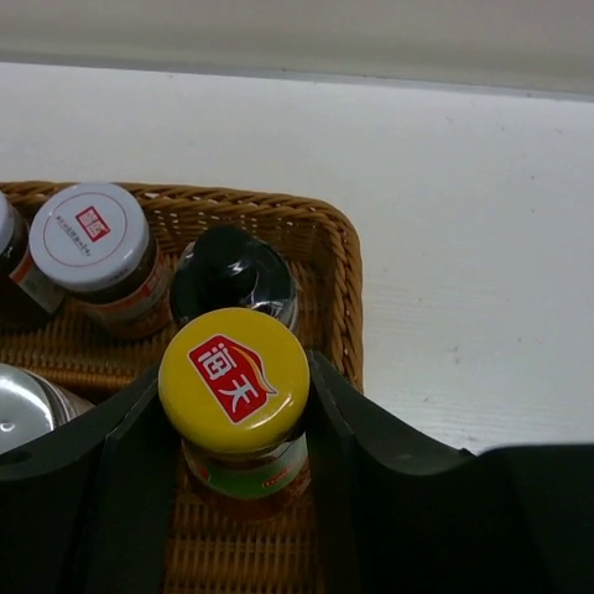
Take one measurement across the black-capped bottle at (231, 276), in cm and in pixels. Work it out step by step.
True span ≈ 5.3 cm
Endpoints: (175, 274), (293, 279)
Apparent span = √((293 - 175)² + (279 - 274)²) = 118 px
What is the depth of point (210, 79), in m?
0.44
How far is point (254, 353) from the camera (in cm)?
10.9
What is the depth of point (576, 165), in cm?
38.9
